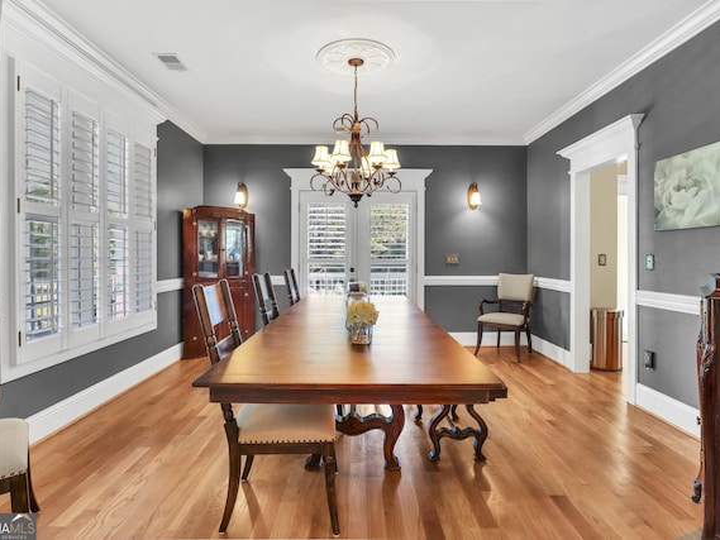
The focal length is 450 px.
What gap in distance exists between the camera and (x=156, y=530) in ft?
6.34

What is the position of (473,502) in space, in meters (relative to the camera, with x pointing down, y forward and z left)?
(1.11, 2.16, -0.54)

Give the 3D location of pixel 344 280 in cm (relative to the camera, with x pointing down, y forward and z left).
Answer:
(13, 600, 20)

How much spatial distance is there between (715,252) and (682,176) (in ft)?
1.87

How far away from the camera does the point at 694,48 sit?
118 inches

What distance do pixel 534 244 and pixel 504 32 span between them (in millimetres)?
3159

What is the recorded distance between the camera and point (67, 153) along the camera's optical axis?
3.14 m

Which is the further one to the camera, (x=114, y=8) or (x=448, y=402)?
(x=114, y=8)

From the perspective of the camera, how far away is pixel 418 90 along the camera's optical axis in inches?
166

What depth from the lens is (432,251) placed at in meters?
5.99

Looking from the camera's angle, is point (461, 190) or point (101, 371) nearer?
point (101, 371)

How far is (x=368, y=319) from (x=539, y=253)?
4.09 metres

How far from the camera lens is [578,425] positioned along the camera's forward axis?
10.5 ft

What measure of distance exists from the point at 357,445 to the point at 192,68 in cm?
322

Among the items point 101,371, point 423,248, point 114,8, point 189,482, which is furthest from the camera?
point 423,248

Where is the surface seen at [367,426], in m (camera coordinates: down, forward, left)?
(0.86, 2.48, -0.04)

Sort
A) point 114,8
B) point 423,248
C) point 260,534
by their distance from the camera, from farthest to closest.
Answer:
point 423,248 → point 114,8 → point 260,534

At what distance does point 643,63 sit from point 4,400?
4.90m

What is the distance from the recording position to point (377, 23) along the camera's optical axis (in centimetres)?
300

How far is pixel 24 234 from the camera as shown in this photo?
2733mm

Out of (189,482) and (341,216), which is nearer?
(189,482)

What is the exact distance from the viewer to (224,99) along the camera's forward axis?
14.7 ft

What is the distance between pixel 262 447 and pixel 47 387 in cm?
199
